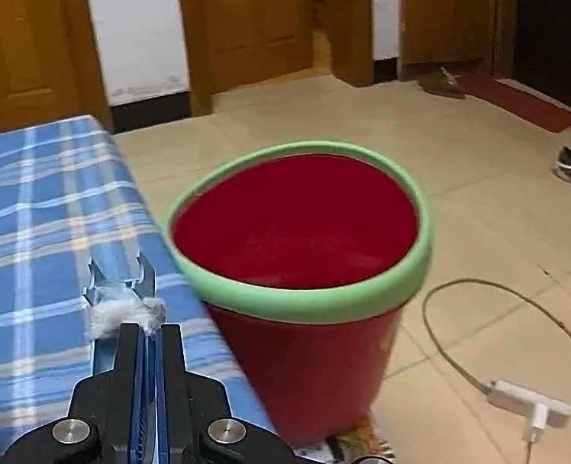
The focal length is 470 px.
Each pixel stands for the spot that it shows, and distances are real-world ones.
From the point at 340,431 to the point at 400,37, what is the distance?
2.226 meters

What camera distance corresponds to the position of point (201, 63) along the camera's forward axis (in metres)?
1.897

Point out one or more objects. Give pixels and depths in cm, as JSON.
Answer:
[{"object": "power strip", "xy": [530, 403], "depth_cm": 77.5}, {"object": "white fluffy wad", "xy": [122, 314], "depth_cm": 11.4}]

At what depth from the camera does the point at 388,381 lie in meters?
0.884

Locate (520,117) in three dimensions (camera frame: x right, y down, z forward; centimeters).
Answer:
(116.9, -51.3, 203.3)

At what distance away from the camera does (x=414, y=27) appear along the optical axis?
2.253 meters

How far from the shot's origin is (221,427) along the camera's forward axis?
79 mm

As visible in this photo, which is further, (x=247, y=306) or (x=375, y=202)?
(x=375, y=202)

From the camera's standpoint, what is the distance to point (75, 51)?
1.643 m

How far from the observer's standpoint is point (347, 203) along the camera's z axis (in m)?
0.501

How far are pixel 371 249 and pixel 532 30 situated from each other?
2.575 m

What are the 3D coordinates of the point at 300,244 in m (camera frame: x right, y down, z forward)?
(0.017, 0.014, 0.540)

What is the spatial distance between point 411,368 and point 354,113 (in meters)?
1.350

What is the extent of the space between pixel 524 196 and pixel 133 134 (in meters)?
1.512

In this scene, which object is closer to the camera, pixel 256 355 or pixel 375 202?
pixel 256 355

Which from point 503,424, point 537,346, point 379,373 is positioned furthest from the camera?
point 537,346

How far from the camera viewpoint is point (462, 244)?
1247mm

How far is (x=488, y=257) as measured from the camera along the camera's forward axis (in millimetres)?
1197
